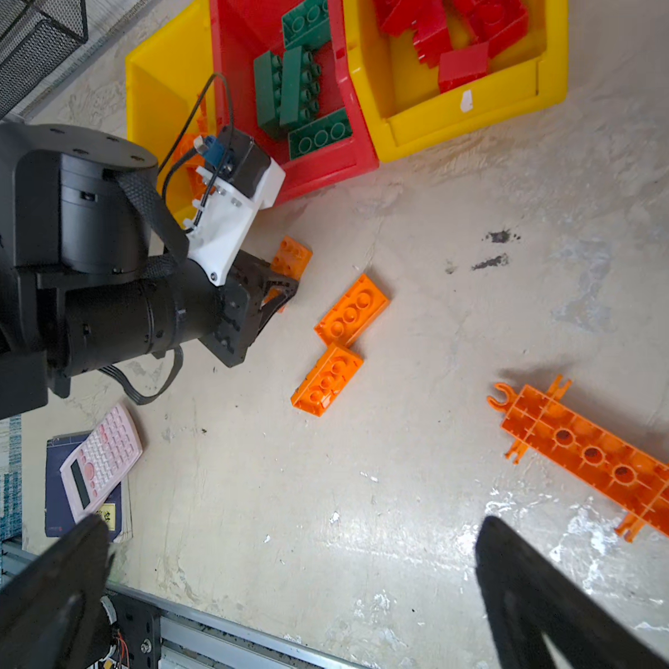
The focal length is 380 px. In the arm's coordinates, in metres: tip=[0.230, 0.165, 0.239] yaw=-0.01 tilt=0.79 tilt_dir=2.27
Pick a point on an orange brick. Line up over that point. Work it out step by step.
Orange brick: pixel (337, 368)
Going straight down, the gripper lands at: (453, 430)
Gap right in the image ≈ -0.087 m
Gap up in the image ≈ 0.043 m
Image right, in the arm's axes = (cos(yaw), sin(yaw)) = (cos(-0.01), sin(-0.01)) = (1.000, -0.010)
Image up, in the arm's axes = (-sin(yaw), cos(yaw)) = (0.010, 1.000)
Move = gap right · image right + gap up · image up = -0.087 · (1.000, -0.010) + 0.043 · (0.010, 1.000) = (-0.087, 0.044) m
New position = tip + move = (0.230, 0.165) + (-0.087, 0.044) = (0.143, 0.209) m
Distance to move = √((-0.087)² + 0.044²) = 0.097 m
Lined up to begin with (within 0.02 m)? 0.097 ≥ 0.02, so no
